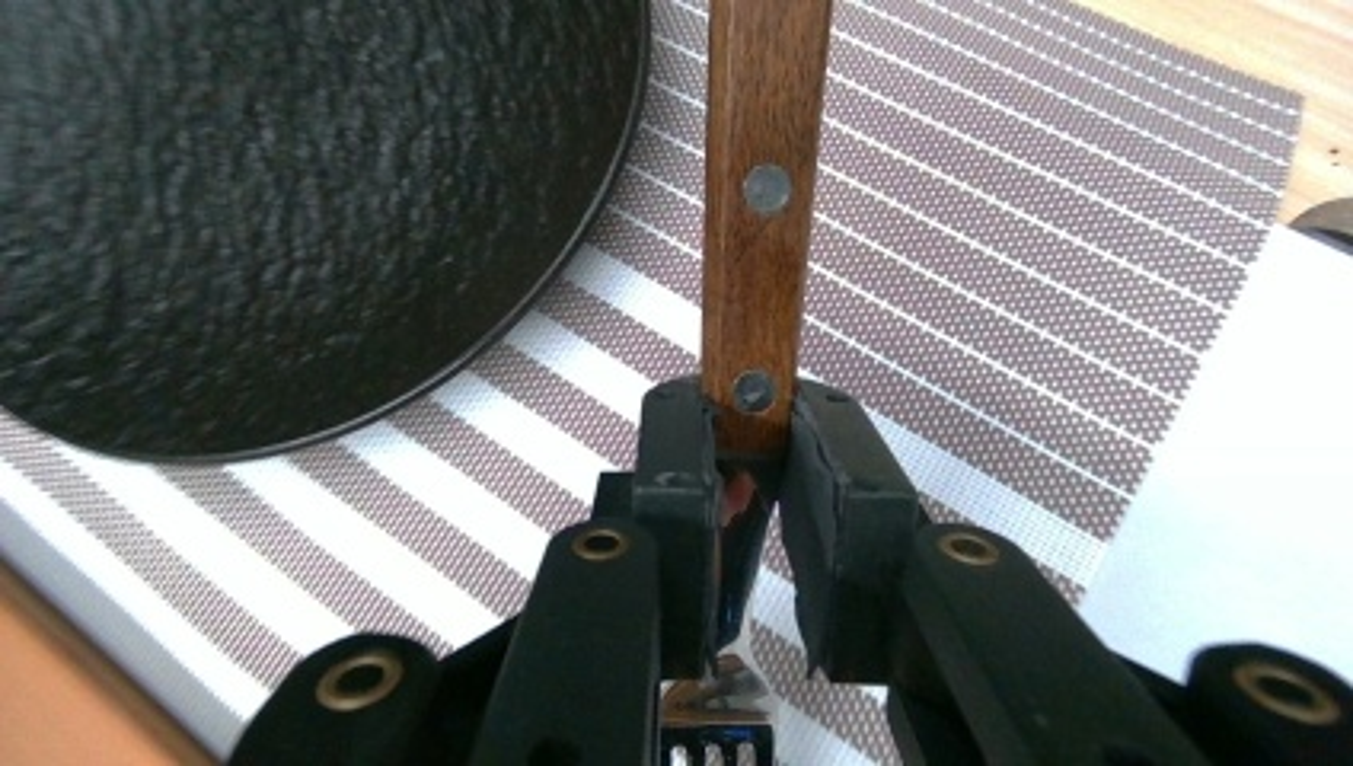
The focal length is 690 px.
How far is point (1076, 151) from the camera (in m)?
0.180
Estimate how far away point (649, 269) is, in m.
0.185
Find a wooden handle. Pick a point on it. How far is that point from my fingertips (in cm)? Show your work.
Where the fingertips would meet: at (729, 436), depth ≈ 11.2 cm
Wooden handle: at (783, 90), depth ≈ 7.6 cm
Forward = object depth − fingertip depth = 7.6 − 11.2 = -3.6 cm
Right of the fingertips ≈ 0.3 cm
Down from the fingertips ≈ -4.1 cm
Total distance = √(forward² + right² + down²) = √((-3.6)² + 0.3² + (-4.1)²) = 5.5 cm
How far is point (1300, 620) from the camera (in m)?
0.147
